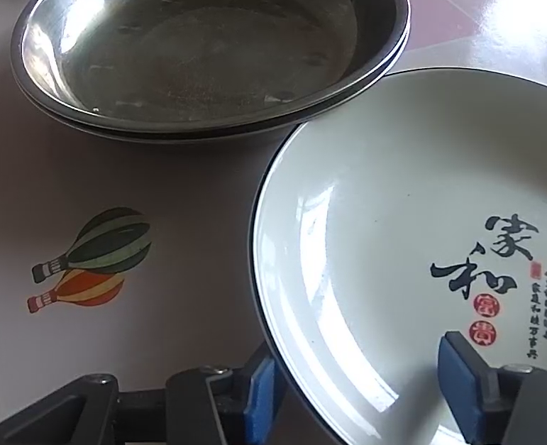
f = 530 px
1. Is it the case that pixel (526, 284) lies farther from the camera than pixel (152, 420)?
yes
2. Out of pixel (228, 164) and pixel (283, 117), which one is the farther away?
pixel (228, 164)
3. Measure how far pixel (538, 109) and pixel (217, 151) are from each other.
13.9 cm
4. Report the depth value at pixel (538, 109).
20.1 cm
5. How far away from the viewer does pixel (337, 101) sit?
19.0 cm
